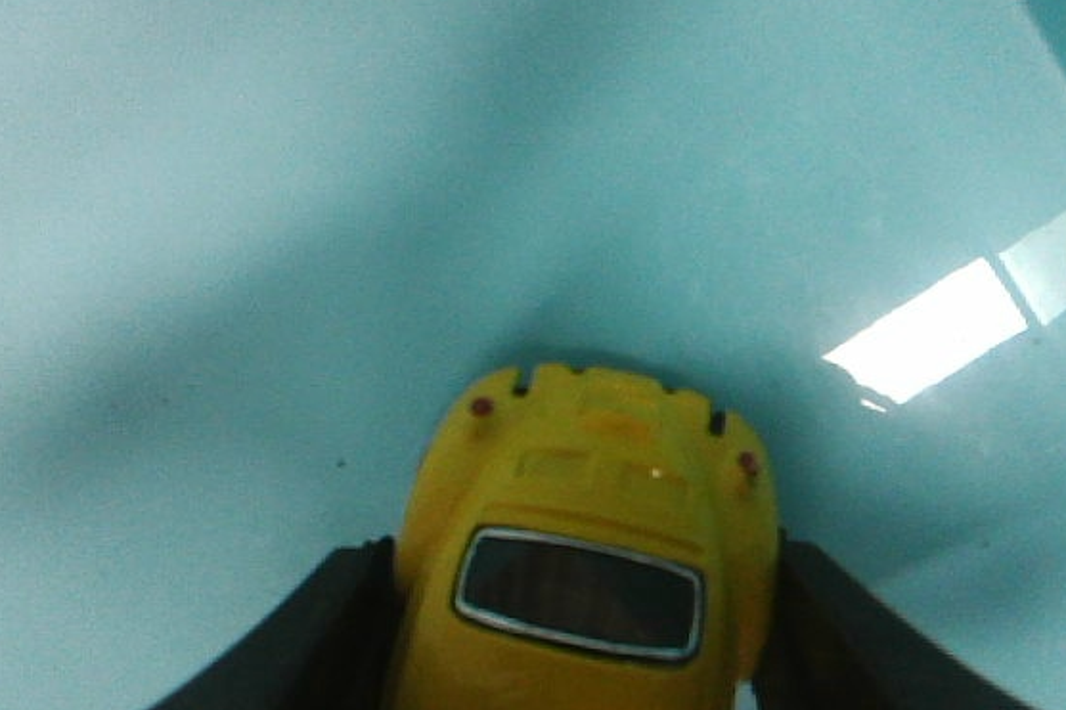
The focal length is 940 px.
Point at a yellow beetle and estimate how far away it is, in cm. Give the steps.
Pixel: (590, 544)
Endpoints: (404, 619), (754, 659)
Size in pixels = sqrt((754 - 404)^2 + (659 - 619)^2) = 352 px
Actual size ≈ 4.0 cm
Depth = focal length * actual size / size in pixels = 940 * 4.0 / 352 = 10.7 cm
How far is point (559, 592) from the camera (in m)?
0.10
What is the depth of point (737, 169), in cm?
12.3
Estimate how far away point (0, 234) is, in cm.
13.5
